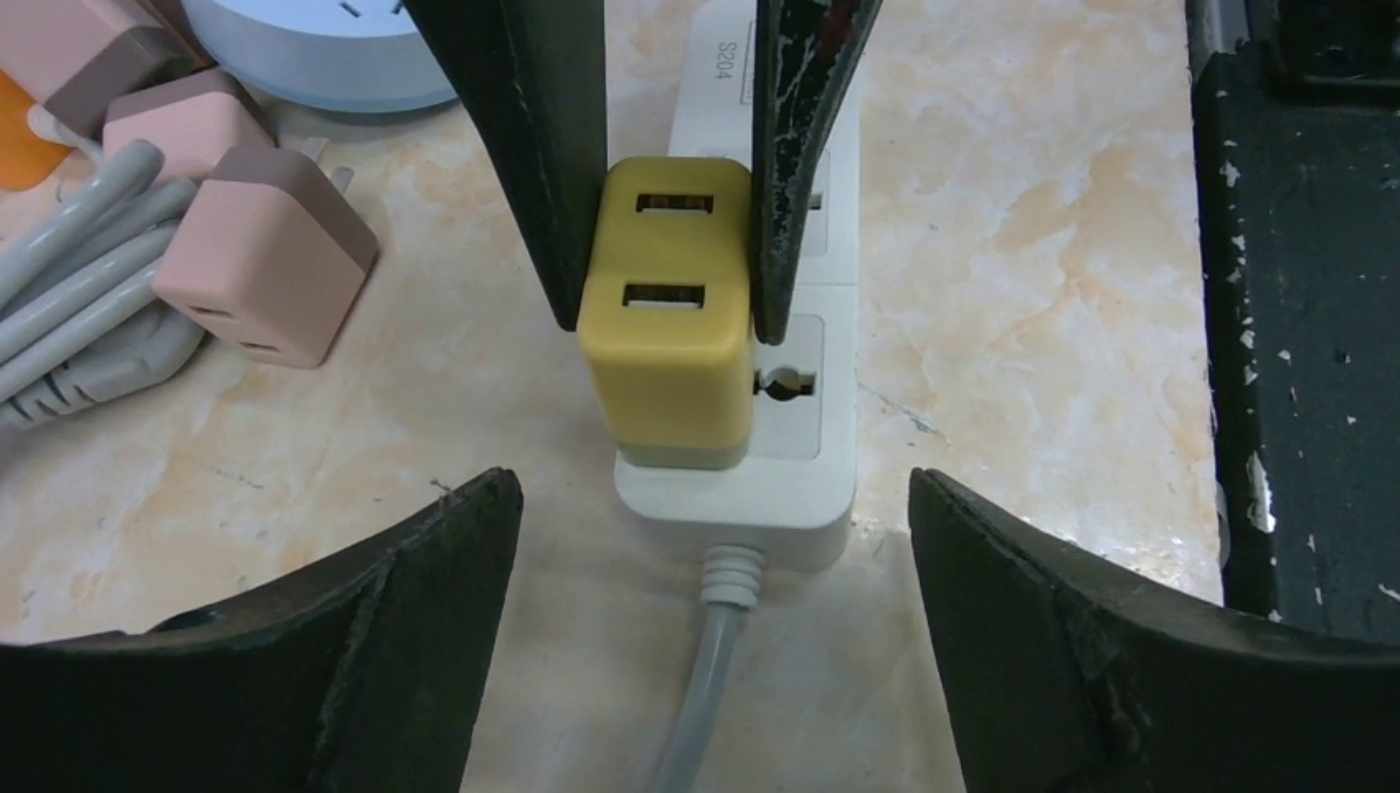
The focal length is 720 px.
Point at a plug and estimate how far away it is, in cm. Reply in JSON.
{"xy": [666, 339], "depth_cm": 10.4}
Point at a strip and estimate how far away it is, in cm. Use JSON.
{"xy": [821, 428], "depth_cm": 14.2}
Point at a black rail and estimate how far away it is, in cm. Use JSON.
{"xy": [1298, 314], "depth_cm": 17.4}
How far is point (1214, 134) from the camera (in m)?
0.203
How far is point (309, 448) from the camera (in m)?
0.189
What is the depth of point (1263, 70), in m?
0.209
